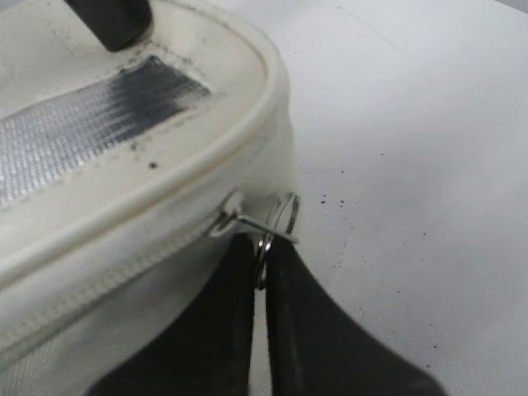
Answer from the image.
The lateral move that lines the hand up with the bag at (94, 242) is 3.0 cm left.
